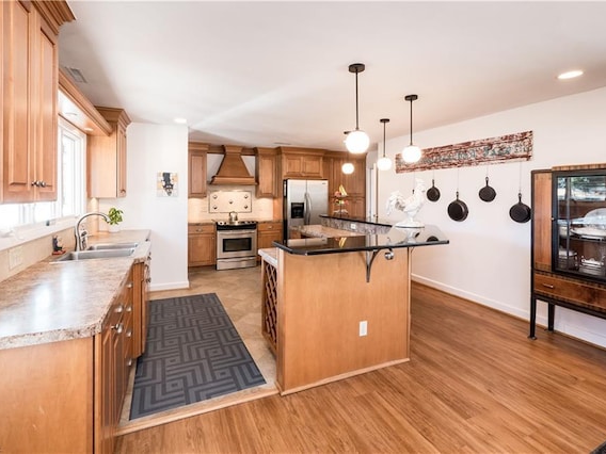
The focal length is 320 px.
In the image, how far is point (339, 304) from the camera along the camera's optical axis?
2.48 metres

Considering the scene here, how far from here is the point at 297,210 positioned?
6.76 m

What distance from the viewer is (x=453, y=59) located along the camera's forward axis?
95.3 inches

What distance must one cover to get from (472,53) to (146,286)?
130 inches

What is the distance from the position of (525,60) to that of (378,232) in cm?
205

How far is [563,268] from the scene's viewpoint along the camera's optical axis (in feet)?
9.73

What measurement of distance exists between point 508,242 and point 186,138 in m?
4.57

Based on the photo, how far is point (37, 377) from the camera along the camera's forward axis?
125 cm

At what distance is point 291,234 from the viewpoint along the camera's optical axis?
20.8 ft

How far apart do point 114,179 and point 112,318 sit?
109 inches

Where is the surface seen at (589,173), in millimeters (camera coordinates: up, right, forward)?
(456, 2428, 2709)

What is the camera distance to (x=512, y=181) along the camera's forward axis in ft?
12.6

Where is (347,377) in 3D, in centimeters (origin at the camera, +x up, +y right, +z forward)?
(-118, 35, 252)

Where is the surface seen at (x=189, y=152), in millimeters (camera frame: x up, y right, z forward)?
(1396, -2136, 6074)

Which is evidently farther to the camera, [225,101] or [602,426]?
[225,101]

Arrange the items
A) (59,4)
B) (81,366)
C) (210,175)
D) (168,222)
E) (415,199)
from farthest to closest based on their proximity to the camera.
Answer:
(210,175)
(168,222)
(415,199)
(59,4)
(81,366)

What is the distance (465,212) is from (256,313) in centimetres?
311

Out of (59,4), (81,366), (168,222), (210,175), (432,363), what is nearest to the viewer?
(81,366)

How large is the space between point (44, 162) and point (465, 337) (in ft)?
12.0

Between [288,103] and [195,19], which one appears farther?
[288,103]

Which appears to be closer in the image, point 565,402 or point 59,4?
point 59,4

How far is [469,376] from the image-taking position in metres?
2.53

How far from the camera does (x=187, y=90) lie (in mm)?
3135
